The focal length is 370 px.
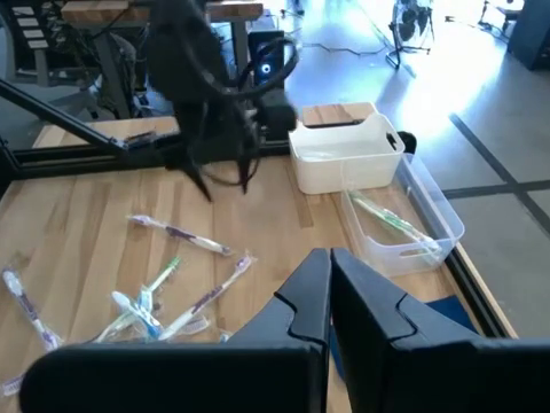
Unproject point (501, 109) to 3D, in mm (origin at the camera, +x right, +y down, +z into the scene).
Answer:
(1580, -675, 2478)

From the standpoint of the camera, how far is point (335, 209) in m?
0.647

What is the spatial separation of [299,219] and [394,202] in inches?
6.84

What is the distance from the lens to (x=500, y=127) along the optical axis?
2.322m

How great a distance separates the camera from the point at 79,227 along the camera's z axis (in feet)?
2.079

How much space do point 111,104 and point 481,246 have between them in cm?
192.6

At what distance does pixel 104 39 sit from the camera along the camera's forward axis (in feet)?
5.087

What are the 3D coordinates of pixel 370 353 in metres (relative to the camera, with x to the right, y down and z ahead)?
(0.019, 0.028, 0.071)

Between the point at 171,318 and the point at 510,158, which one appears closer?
the point at 171,318

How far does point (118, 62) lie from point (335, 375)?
1.656 m

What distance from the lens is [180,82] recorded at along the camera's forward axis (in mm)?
304

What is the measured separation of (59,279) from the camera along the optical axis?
1.836 ft

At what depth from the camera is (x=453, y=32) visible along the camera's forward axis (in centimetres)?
358.4

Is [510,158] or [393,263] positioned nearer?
[393,263]

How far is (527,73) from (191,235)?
335.9cm

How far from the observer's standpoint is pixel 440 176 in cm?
198.3

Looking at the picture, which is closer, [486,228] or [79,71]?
[486,228]
